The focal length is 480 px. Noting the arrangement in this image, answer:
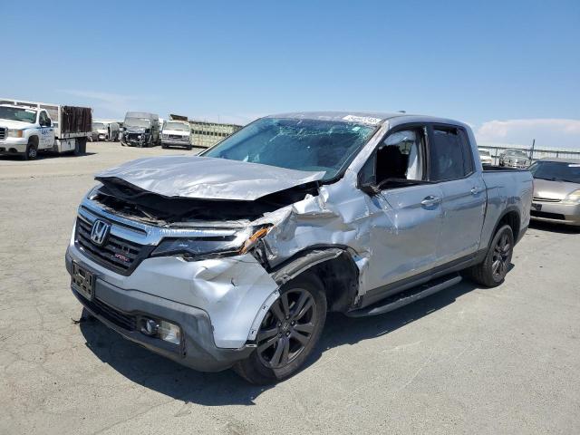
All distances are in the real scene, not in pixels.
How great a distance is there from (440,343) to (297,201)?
2035 mm

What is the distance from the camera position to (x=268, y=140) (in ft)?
14.7

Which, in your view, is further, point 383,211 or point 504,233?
point 504,233

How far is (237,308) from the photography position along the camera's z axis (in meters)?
2.76

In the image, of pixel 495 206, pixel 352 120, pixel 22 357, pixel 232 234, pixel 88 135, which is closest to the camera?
pixel 232 234

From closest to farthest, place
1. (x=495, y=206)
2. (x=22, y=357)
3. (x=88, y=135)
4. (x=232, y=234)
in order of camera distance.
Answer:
(x=232, y=234) → (x=22, y=357) → (x=495, y=206) → (x=88, y=135)

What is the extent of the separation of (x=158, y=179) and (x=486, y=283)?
4355mm

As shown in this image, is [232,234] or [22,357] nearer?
[232,234]

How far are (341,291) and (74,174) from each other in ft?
41.3

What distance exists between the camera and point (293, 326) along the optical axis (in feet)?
10.9

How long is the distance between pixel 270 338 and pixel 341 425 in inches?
27.5

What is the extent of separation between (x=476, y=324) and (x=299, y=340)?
220 cm

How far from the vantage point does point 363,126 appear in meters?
4.14

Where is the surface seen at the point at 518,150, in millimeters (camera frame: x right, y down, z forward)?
(15608, -4543, 32406)

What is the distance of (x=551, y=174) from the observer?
11469 millimetres

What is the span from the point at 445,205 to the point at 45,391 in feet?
11.7

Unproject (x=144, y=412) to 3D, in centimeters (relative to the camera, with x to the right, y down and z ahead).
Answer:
(-88, 118, 287)

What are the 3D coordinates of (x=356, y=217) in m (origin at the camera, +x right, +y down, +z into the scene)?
(0.50, 0.00, 3.54)

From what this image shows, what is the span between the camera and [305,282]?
323 cm

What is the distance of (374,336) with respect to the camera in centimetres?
421

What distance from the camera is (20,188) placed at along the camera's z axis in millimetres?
10438

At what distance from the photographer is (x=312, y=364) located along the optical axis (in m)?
3.60

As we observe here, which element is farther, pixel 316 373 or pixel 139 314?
pixel 316 373
